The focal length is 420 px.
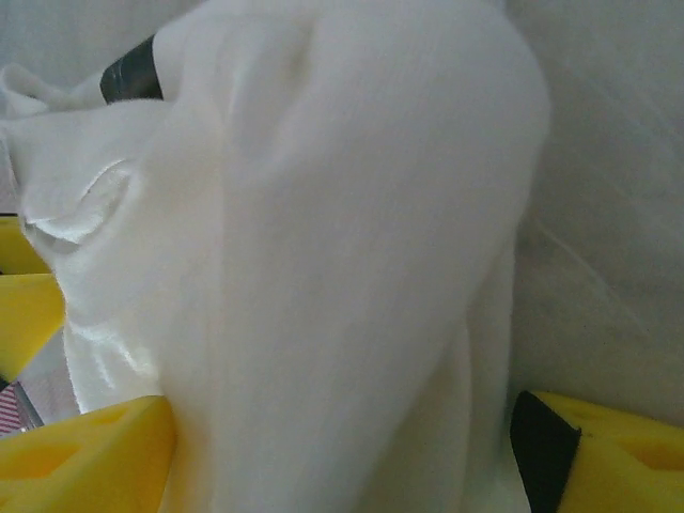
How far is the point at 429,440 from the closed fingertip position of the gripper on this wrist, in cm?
1.9

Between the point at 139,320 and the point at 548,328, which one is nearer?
the point at 548,328

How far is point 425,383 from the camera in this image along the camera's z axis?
8.5 cm

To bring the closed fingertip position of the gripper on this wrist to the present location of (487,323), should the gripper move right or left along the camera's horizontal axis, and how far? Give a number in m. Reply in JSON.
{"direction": "right", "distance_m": 0.030}

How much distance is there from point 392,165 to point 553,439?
5.9 centimetres

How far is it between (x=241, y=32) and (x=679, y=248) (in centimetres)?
10.0

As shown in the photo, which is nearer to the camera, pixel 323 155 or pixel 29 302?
pixel 323 155

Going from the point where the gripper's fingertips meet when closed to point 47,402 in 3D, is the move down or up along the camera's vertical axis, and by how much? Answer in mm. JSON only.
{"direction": "down", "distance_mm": 135}

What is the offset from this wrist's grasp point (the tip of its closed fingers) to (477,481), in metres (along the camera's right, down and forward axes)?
(0.030, 0.016, 0.002)

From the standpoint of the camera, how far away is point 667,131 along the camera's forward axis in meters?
0.07

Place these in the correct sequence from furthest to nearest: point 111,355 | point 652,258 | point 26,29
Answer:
point 26,29 > point 111,355 > point 652,258

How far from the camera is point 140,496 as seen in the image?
0.261ft

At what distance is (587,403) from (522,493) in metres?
0.03

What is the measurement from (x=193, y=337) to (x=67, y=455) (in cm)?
3.2

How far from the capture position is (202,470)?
0.300 feet

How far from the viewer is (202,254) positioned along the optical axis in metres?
0.10

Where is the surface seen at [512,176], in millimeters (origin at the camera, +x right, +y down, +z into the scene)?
(34, -16, 82)

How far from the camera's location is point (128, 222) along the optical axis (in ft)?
0.35

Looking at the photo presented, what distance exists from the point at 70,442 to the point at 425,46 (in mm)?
96

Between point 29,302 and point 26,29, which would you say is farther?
point 26,29

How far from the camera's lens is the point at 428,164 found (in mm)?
80

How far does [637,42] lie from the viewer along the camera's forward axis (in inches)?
2.65

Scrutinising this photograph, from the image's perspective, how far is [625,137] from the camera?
0.07 m

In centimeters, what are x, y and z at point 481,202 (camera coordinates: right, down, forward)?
(2.8, -1.1, 8.2)

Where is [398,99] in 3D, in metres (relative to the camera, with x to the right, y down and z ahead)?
(0.012, -0.030, 0.081)

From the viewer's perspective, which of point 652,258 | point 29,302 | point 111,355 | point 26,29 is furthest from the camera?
point 26,29
